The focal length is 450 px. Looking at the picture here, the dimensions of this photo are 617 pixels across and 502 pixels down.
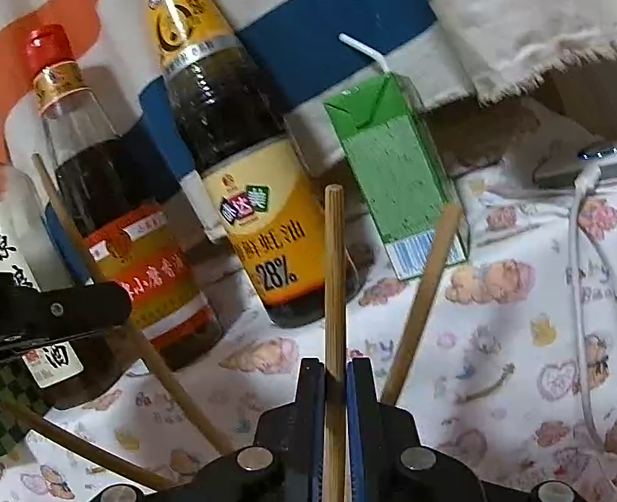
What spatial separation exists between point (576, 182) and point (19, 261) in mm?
364

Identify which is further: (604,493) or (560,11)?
(604,493)

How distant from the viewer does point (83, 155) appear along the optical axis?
25.7cm

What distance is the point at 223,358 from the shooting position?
0.828ft

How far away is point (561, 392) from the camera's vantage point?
0.727 feet

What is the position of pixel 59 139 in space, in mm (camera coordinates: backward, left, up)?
(-258, 168, 74)

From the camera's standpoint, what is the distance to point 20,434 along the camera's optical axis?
0.27 meters

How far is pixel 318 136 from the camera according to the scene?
0.29m

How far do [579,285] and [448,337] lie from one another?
8.0 centimetres

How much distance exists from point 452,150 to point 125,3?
0.871 feet

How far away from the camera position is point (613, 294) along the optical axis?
0.20 metres

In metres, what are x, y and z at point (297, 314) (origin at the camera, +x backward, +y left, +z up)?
(-0.245, 0.006, -0.035)

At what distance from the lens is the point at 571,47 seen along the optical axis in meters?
0.15

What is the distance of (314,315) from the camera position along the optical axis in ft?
0.80

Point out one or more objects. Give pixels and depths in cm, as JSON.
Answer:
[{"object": "green drink carton", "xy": [396, 174], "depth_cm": 22.1}]

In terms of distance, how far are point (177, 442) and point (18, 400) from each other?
0.15m

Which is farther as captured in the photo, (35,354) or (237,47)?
(35,354)

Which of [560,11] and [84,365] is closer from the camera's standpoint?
[560,11]
